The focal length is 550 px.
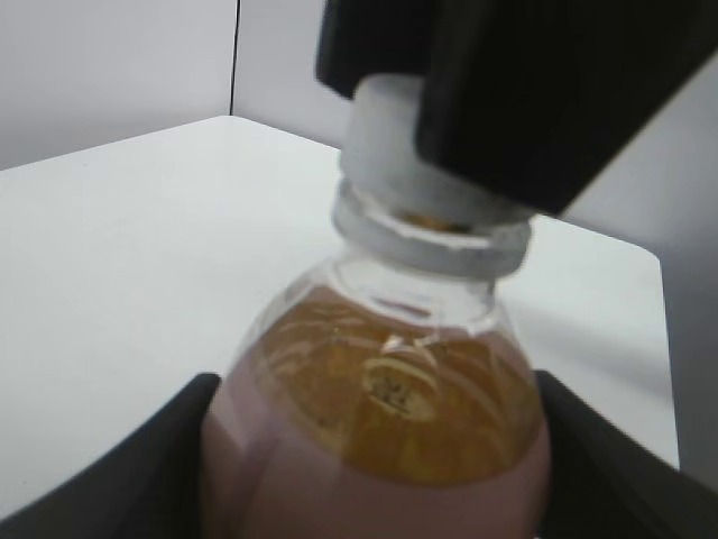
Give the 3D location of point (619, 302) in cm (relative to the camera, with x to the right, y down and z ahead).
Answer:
(22.4, 4.4, 47.7)

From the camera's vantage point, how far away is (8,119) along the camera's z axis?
0.53 m

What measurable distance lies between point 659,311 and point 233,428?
48.3cm

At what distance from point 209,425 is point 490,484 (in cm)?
4.7

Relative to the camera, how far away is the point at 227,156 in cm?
60.9

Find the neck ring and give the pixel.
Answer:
(433, 247)

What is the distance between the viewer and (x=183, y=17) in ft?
2.13

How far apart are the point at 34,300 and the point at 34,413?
0.10 metres

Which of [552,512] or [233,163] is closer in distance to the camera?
[552,512]

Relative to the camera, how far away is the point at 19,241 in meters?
0.39

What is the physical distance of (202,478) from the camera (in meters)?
0.10

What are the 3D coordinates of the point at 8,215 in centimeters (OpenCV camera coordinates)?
(-26.1, -2.7, 41.5)

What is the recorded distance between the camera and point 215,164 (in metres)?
0.58

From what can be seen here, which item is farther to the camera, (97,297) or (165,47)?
(165,47)

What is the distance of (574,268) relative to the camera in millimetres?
519

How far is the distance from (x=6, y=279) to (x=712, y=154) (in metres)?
0.61

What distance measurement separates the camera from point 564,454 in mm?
94

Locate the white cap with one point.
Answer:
[386, 156]
